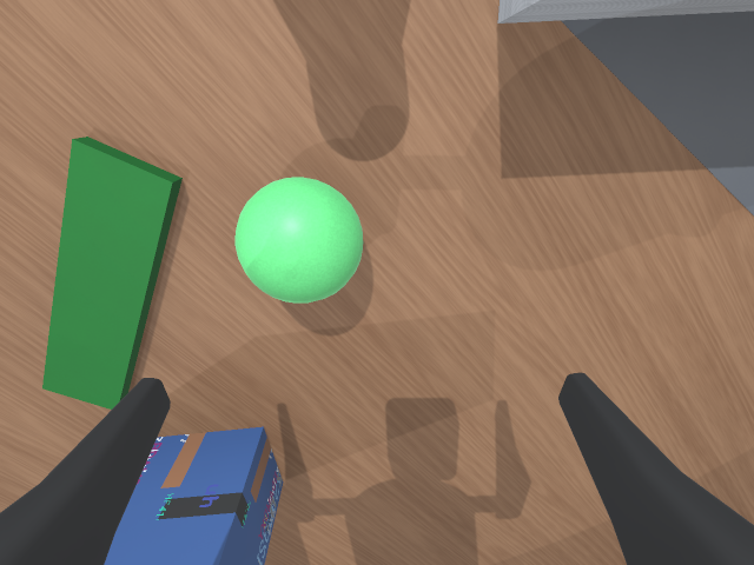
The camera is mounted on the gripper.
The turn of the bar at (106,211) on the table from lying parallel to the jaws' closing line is 65°.
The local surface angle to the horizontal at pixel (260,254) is 24°.
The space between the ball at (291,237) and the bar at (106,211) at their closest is 3.0 cm.
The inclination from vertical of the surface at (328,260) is 57°.
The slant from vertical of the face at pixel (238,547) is 0°.
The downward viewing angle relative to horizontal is 63°.
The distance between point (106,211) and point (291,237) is 8.1 cm.
